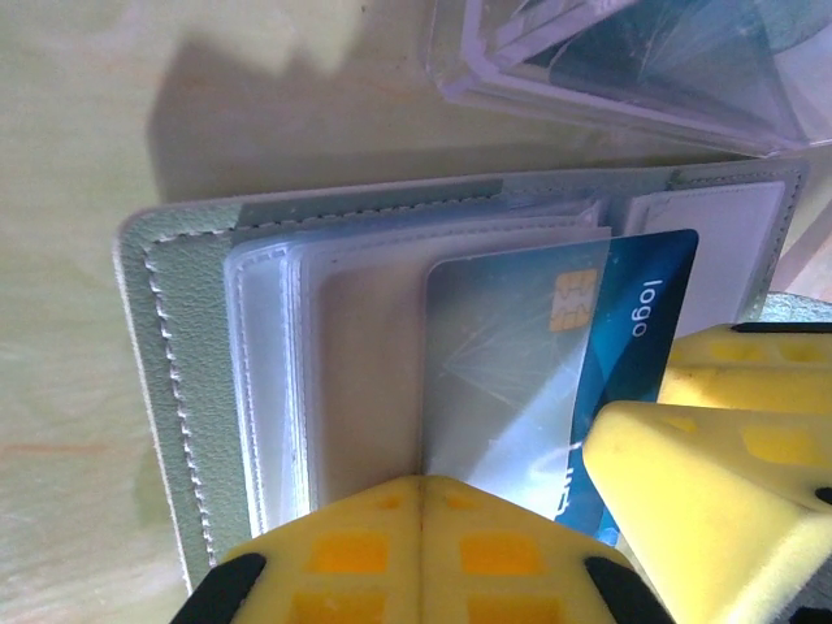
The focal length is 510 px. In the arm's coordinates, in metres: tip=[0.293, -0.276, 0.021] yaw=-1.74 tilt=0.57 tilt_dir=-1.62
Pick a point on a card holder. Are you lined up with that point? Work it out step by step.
Card holder: at (169, 390)
Spot straight below the gripper: (421, 471)
Error right in the image ~ -0.037 m
Error up in the image ~ 0.027 m
Image right, in the arm's axes = (cos(yaw), sin(yaw)) = (cos(-1.74), sin(-1.74)) = (-0.168, -0.986)
Image up, in the arm's axes = (-sin(yaw), cos(yaw)) = (0.986, -0.168)
Move = error right * image right + error up * image up = -0.037 * (-0.168, -0.986) + 0.027 * (0.986, -0.168) = (0.033, 0.032) m
Goal = tip + move = (0.293, -0.276) + (0.033, 0.032) = (0.326, -0.244) m
Length of the move = sqrt(0.033**2 + 0.032**2) = 0.046 m
Lined up (within 0.02 m)? 0.046 >= 0.02, so no
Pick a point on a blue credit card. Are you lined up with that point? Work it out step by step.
Blue credit card: at (624, 312)
Spot straight below the gripper: (421, 471)
Error right in the image ~ 0.038 m
Error up in the image ~ 0.028 m
Image right, in the arm's axes = (cos(yaw), sin(yaw)) = (cos(-1.74), sin(-1.74)) = (-0.168, -0.986)
Image up, in the arm's axes = (-sin(yaw), cos(yaw)) = (0.986, -0.168)
Move = error right * image right + error up * image up = 0.038 * (-0.168, -0.986) + 0.028 * (0.986, -0.168) = (0.021, -0.042) m
Goal = tip + move = (0.293, -0.276) + (0.021, -0.042) = (0.314, -0.318) m
Length of the move = sqrt(0.021**2 + (-0.042)**2) = 0.047 m
Lined up (within 0.02 m)? 0.047 >= 0.02, so no
